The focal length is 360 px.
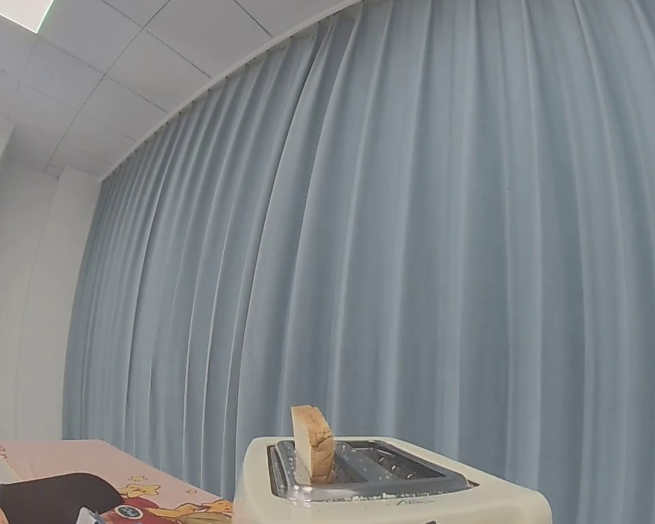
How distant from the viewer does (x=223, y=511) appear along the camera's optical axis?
466 millimetres

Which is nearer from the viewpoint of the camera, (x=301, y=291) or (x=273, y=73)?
(x=301, y=291)

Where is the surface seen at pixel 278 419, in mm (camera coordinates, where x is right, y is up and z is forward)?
(-190, -523, 1172)

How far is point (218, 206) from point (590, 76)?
1595 millimetres

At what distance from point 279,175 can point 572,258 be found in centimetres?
113.0

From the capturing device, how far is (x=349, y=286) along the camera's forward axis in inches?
43.54

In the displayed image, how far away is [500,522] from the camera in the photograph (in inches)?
3.59

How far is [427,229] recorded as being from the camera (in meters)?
1.036

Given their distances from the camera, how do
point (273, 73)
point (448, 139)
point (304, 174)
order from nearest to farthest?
point (448, 139)
point (304, 174)
point (273, 73)

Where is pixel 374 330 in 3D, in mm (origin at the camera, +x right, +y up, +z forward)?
(133, -197, 1025)

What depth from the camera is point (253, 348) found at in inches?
49.94

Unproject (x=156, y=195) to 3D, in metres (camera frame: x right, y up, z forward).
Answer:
(-1.193, 0.486, 2.531)

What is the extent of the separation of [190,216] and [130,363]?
932 mm

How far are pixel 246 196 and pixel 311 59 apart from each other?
2.528 ft

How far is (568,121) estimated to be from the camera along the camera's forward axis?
87.0 cm

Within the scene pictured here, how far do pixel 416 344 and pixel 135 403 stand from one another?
1763mm

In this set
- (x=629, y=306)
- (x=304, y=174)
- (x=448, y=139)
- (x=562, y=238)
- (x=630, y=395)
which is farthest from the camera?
(x=304, y=174)

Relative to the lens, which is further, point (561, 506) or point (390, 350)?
point (390, 350)

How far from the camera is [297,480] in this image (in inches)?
5.67

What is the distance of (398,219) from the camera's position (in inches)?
42.35

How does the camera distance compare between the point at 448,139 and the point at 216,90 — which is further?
the point at 216,90

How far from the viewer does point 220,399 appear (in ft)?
4.442

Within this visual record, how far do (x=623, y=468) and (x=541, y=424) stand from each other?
0.226 m
